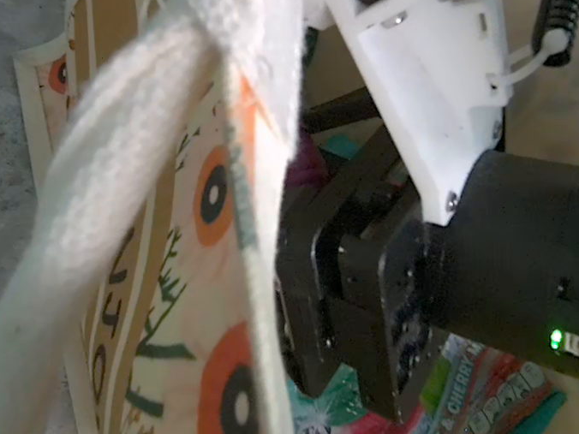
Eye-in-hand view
distance from camera to the point at (247, 123)? [inches] Leave out the unit.
3.3
Is the point at (369, 44) or is the point at (410, 420) the farther one from the camera?
point at (410, 420)
Distance of the point at (387, 234) from camera < 3 inches? Reply YES or NO.
NO
camera to the point at (421, 165) distance pls
[inches] Leave out the unit.
6.3
If I'm looking through this camera, how far away is the point at (385, 154)? [inches] Leave out the unit.
6.9
is the point at (367, 187) further away than 12 inches from cam
Reply YES or NO.
NO
